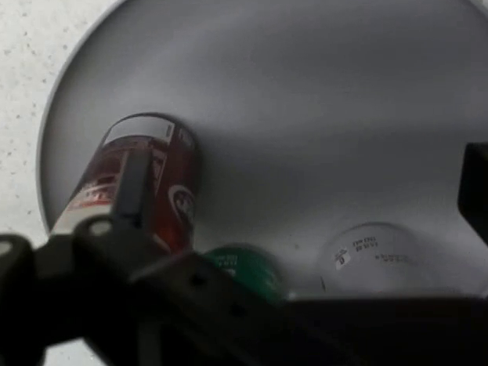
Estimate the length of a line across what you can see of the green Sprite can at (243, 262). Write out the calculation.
Physical span: about 4.3 cm
Opposite edges: (219, 247), (281, 287)
Apparent span = sqrt((281 - 219)^2 + (287 - 247)^2) = 74 px
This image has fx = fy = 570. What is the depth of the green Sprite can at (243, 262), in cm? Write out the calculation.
Depth = focal length * physical span / apparent span = 570 * 4.3 / 74 = 33.1 cm
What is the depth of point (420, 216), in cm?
31.8
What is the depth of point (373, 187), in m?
0.31
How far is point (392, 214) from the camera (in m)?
0.32
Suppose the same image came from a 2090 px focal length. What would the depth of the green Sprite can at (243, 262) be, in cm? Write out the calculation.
Depth = focal length * physical span / apparent span = 2090 * 4.3 / 74 = 121.4 cm
